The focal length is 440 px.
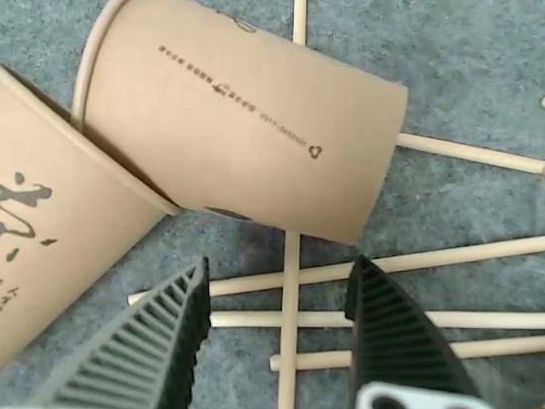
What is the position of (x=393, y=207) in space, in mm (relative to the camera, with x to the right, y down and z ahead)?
(49, 1, 182)

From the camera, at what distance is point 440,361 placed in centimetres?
9.3

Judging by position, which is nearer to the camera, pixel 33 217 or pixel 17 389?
pixel 33 217

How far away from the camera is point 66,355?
168mm

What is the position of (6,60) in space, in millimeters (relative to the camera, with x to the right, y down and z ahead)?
(-120, -65, 199)

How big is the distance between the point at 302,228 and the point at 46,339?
11.4cm

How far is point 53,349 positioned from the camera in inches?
6.65

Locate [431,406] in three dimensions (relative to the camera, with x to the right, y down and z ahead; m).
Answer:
(0.027, 0.035, 0.077)

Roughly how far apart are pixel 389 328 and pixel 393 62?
0.438ft

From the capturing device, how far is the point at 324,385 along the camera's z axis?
0.166 m

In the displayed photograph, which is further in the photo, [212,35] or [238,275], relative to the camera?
[238,275]

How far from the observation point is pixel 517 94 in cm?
19.5

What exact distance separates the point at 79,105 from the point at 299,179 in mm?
60

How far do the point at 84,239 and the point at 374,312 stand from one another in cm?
8.1

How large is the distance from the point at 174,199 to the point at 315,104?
1.88 inches

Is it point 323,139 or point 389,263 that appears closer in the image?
point 323,139

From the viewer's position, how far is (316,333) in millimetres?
171

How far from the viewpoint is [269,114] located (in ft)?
0.369

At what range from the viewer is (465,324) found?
0.550ft

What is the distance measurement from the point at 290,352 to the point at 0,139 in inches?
4.61

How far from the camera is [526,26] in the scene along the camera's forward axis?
0.203 m
